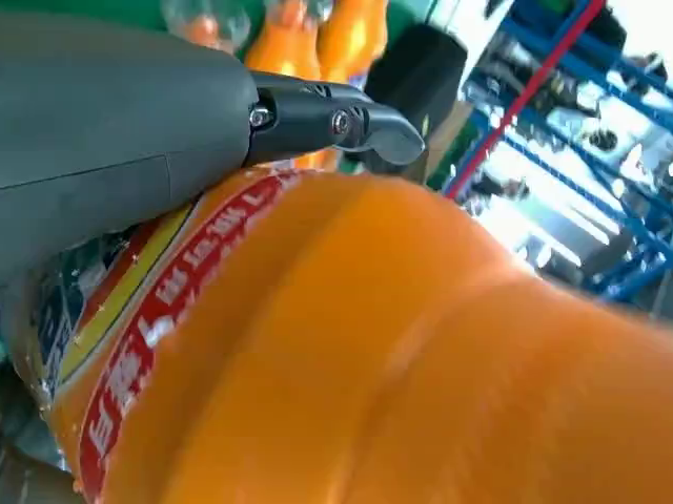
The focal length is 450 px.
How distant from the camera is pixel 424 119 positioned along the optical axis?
76.9 centimetres

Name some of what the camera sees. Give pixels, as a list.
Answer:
- bottle (400, 347)

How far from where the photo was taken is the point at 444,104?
0.803m

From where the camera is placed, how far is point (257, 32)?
0.427m

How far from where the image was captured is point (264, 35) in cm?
40.5
